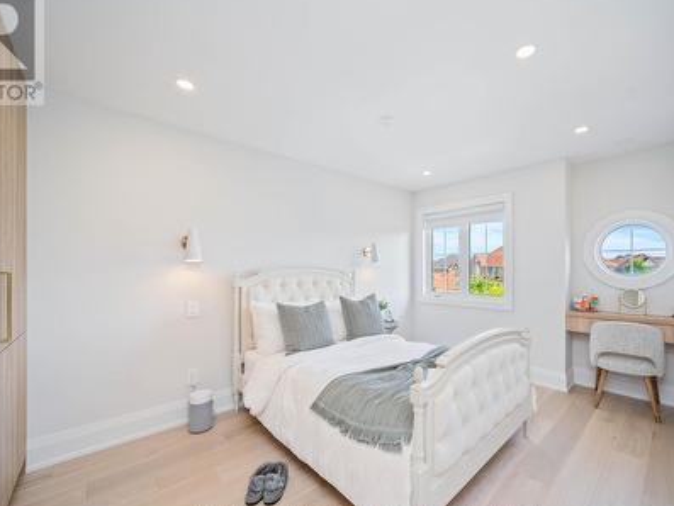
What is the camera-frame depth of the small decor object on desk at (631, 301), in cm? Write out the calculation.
Edge pixels: (618, 301), (647, 301)
Actual size across the view ≈ 30.2 cm
Size in pixels = 647 − 618 = 29 px
Focal length ≈ 300 px
Depth = focal length × actual size / size in pixels = 300 × 30.2 / 29 = 312.4 cm
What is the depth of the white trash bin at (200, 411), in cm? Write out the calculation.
Edge pixels: (201, 388), (200, 433)
Actual size across the view ≈ 37.0 cm
Size in pixels = √((201 − 200)² + (433 − 388)²) = 45 px
Depth = focal length × actual size / size in pixels = 300 × 37.0 / 45 = 246.7 cm
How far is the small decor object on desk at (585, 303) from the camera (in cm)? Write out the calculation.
Edge pixels: (571, 303), (598, 303)
Actual size across the view ≈ 30.7 cm
Size in pixels = 598 − 571 = 27 px
Depth = focal length × actual size / size in pixels = 300 × 30.7 / 27 = 341.1 cm
